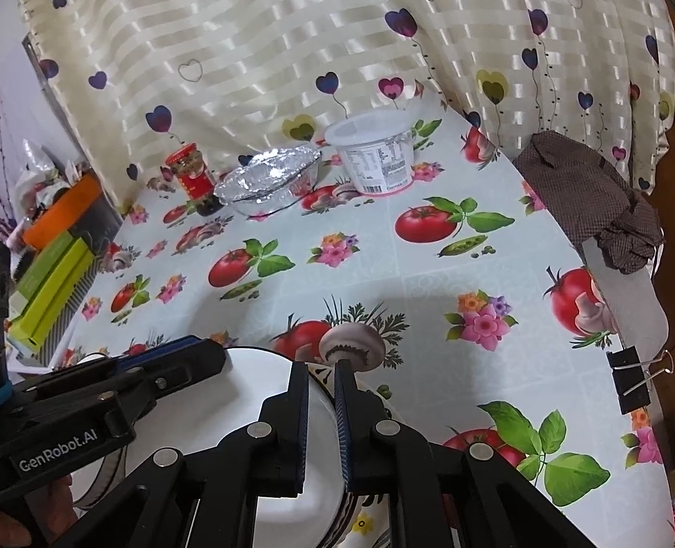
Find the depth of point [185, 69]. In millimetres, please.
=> About 440 mm.
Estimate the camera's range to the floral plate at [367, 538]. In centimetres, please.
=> About 12.9 cm.
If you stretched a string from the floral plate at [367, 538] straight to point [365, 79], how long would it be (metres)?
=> About 0.657 m.
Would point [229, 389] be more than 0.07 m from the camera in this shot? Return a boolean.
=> True
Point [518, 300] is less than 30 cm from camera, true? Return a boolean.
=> True
